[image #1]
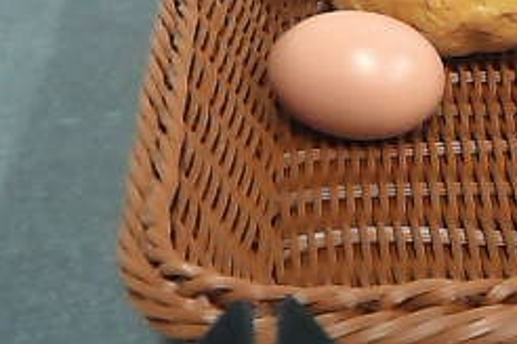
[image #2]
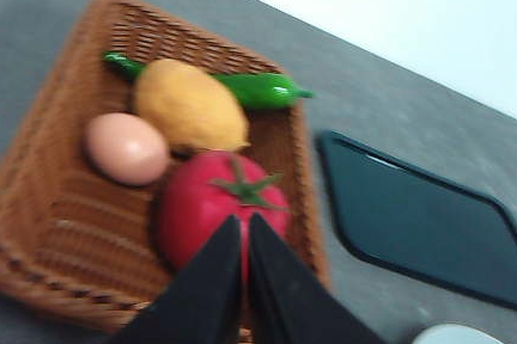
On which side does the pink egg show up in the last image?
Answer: Left
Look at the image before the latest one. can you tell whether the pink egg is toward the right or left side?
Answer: Right
